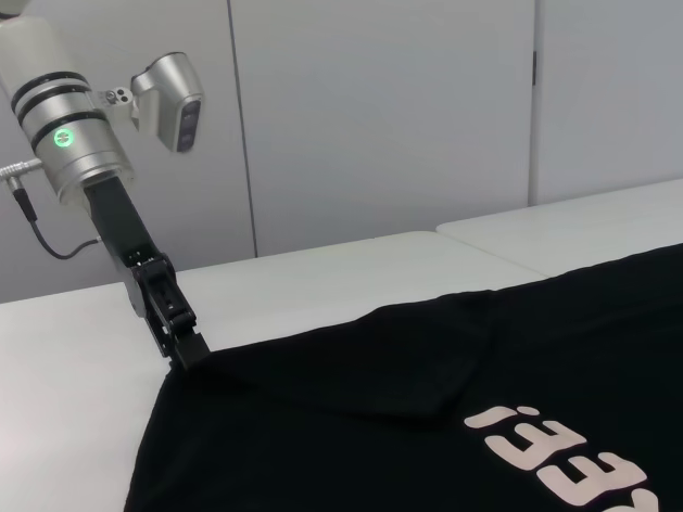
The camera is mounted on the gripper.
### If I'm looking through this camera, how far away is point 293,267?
The depth is 75.9 cm.

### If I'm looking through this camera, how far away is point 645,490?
The depth is 34.3 cm.

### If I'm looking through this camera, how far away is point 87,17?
The depth is 76.1 cm.

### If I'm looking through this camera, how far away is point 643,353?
The depth is 49.5 cm.

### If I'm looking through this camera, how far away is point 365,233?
The depth is 92.2 cm.

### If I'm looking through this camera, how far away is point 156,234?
The depth is 85.9 cm.

